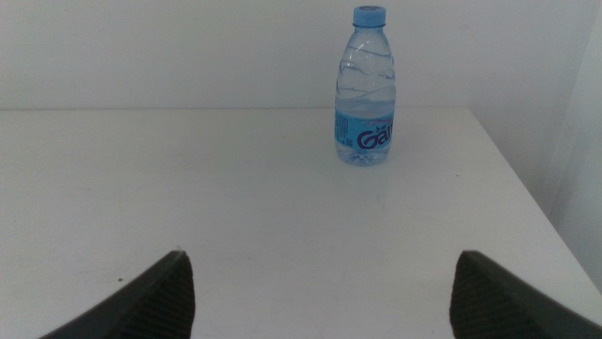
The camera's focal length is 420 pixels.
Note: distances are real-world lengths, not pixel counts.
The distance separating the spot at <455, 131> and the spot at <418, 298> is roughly 30.5 centimetres.
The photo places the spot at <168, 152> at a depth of 51.9 centimetres.
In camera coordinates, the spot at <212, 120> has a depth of 60.0 centimetres.
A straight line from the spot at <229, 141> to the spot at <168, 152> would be 7.6 centimetres long.
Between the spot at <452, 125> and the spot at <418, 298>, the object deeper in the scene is the spot at <452, 125>.
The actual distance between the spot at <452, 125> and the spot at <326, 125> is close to 16.8 centimetres.
